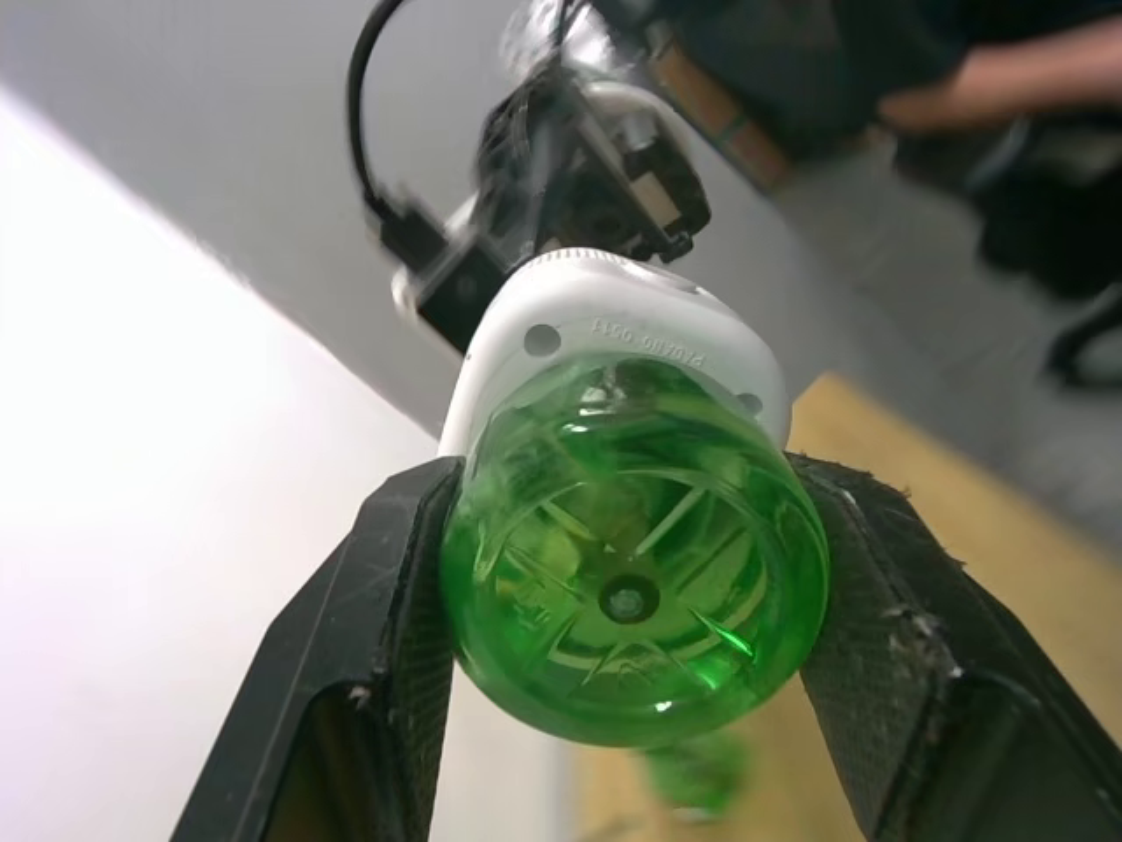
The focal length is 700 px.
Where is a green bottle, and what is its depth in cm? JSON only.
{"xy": [633, 565], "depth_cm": 7.7}
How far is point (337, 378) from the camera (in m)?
0.705
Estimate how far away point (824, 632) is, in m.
0.080
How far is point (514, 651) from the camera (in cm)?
7.7
